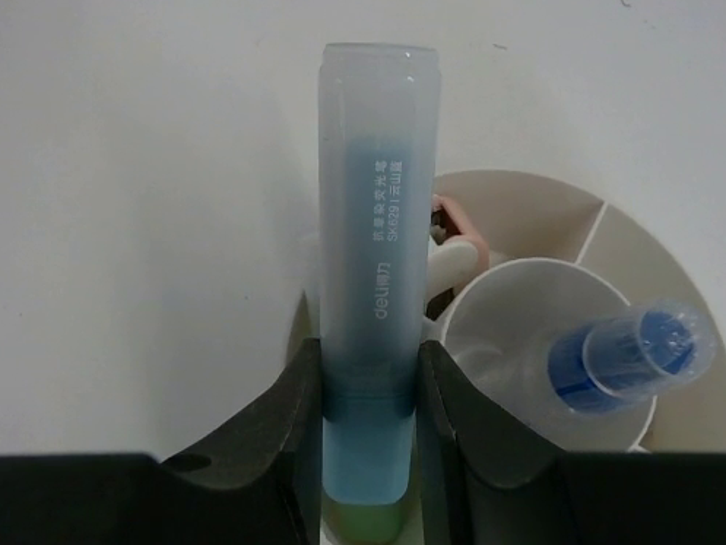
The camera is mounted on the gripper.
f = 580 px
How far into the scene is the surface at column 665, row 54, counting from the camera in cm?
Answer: 35.5
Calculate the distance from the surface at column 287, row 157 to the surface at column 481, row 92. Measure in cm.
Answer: 12.0
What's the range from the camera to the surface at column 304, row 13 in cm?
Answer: 33.6
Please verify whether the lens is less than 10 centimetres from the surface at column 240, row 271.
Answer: No.
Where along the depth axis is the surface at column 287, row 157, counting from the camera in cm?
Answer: 30.2
